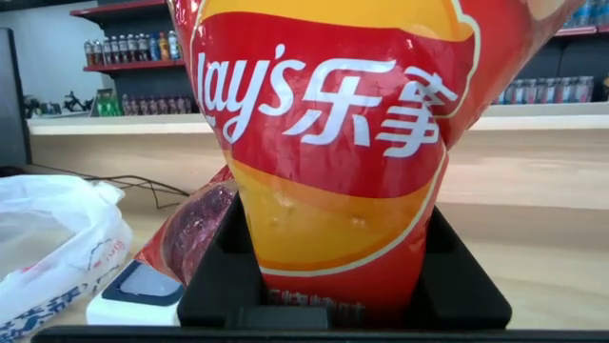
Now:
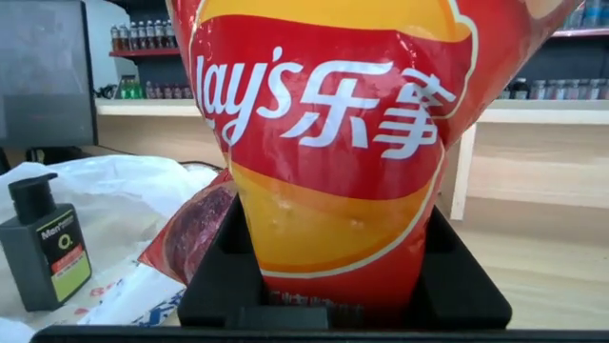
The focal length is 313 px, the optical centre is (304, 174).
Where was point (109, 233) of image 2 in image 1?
[21, 248]
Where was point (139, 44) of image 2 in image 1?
[113, 58]
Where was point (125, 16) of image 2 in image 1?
[99, 31]
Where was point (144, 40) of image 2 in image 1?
[117, 54]
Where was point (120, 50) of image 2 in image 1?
[94, 64]
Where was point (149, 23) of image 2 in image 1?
[122, 37]
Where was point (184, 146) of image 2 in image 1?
[121, 161]
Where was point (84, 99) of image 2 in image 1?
[14, 121]
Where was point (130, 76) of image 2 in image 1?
[107, 90]
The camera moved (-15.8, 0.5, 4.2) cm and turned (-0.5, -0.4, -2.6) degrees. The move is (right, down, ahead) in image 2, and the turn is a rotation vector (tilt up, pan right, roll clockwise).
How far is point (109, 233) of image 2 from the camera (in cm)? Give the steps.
Same point in image 1: (21, 248)
Lens distortion: small
Without the rotation = (21, 248) rotated by (0.5, 0.4, 2.6) degrees = (22, 232)
Shift in x = 22 - 109 = -87 px
Pixels from centre = 22 - 304 = -282 px
Depth = (focal length · move right - pixels from centre · move ahead) / shift = (313 · (-15.8) - (-282) · 4.2) / (-87) = (-4945.4 - (-1184.4)) / (-87) = -3761 / (-87) = 43.2 cm
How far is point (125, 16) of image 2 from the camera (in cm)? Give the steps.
Same point in image 1: (99, 31)
Lens distortion: small
Without the rotation = (99, 31) rotated by (0.5, 0.4, 2.6) degrees = (108, 19)
Shift in x = 108 - 125 = -17 px
Pixels from centre = 108 - 304 = -196 px
Depth = (focal length · move right - pixels from centre · move ahead) / shift = (313 · (-15.8) - (-196) · 4.2) / (-17) = (-4945.4 - (-823.2)) / (-17) = -4122.2 / (-17) = 242.5 cm
